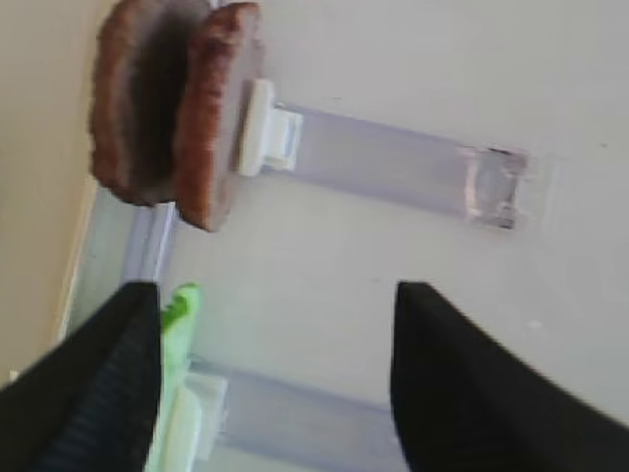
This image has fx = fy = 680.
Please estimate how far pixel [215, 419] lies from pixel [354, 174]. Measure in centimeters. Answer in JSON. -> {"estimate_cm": 13.0}
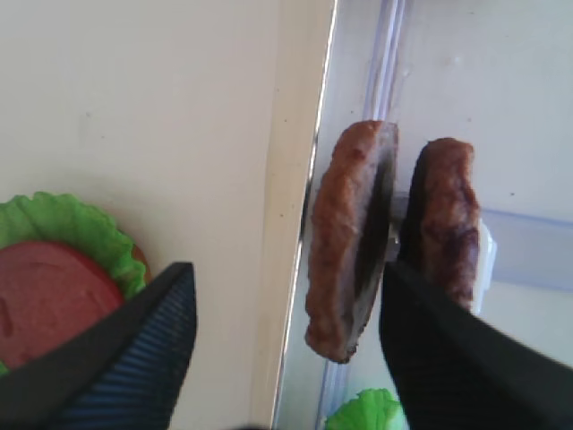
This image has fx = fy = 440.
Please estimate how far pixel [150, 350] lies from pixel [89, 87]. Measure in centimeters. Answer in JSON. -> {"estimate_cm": 19.6}
